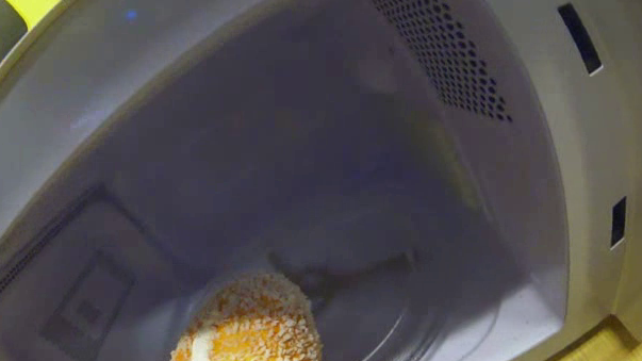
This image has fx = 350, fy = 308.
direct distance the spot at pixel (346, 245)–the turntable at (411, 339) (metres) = 0.117
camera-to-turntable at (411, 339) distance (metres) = 0.163
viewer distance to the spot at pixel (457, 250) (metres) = 0.200
